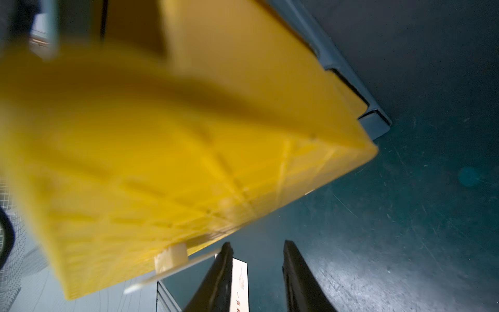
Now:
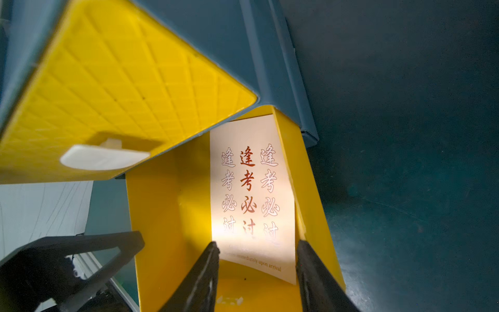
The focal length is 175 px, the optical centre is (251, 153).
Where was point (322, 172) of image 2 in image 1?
[408, 163]
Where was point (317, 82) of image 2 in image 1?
[367, 61]
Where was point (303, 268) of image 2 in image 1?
on the gripper
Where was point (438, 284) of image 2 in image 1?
out of view
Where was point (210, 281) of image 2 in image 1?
on the gripper
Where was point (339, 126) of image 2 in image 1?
[416, 98]
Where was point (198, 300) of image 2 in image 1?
on the gripper
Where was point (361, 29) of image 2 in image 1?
out of view
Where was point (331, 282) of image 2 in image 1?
on the gripper
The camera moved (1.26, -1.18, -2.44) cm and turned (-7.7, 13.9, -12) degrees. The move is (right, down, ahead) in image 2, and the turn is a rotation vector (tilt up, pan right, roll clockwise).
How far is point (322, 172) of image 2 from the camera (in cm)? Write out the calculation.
In image 1: (408, 163)
Lens distortion: small
Corrected for the turn = (408, 163) rotated by (7.7, -13.9, 12) degrees = (341, 163)
Shift in x = 341 - 322 = 19 px
Pixels from centre = 341 - 251 = 90 px
Depth = (focal length * move right - pixels from centre * move ahead) / shift = (175 * 1.26 - 90 * (-2.44)) / 19 = (220.5 - (-219.6)) / 19 = 440.1 / 19 = 23.2 cm
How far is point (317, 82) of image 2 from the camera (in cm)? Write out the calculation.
In image 1: (367, 61)
Lens distortion: small, but non-square pixels can throw off triangulation
Depth by eye: about 23.8 cm
